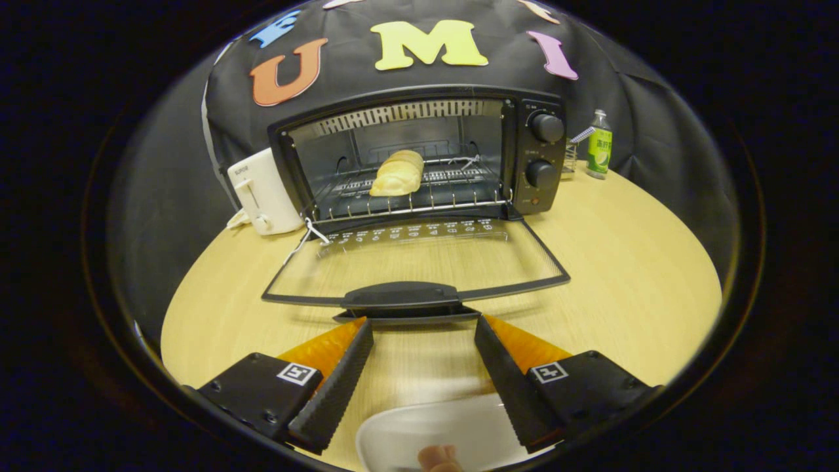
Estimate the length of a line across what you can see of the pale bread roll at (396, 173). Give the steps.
Real size ≈ 4.6 cm
Endpoints: (376, 173), (423, 173)
Apparent size = 423 - 376 = 47 px
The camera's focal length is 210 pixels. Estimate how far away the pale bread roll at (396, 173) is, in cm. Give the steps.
Distance = focal length × real size / apparent size = 210 × 4.6 / 47 = 20.6 cm
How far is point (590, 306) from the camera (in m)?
0.144
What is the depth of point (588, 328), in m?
0.126
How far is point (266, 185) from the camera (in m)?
0.231
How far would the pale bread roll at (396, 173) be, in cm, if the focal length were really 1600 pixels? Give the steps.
Distance = focal length × real size / apparent size = 1600 × 4.6 / 47 = 156.6 cm
